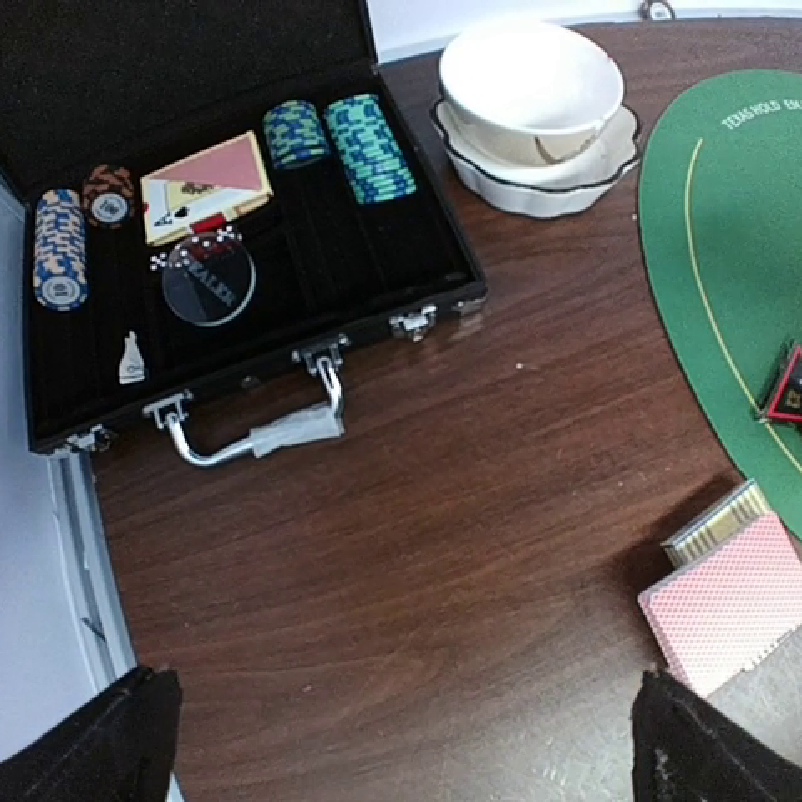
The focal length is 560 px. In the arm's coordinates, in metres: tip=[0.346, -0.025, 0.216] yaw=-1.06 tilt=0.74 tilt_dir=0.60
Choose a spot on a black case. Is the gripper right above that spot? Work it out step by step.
Black case: at (65, 87)
Where the gripper would land: (431, 632)
Gap right in the image ≈ -0.242 m
Gap up in the image ≈ 0.334 m
Image right, in the arm's axes = (cos(yaw), sin(yaw)) = (cos(-1.06), sin(-1.06)) = (0.489, -0.872)
Image up, in the arm's axes = (-sin(yaw), cos(yaw)) = (0.872, 0.489)
Move = gap right × image right + gap up × image up = -0.242 × (0.489, -0.872) + 0.334 × (0.872, 0.489) = (0.173, 0.374) m
Target = tip + move = (0.346, -0.025) + (0.173, 0.374) = (0.519, 0.349) m
Distance to move = √(0.173² + 0.374²) = 0.412 m
Lined up (within 0.02 m)? 0.412 ≥ 0.02, so no
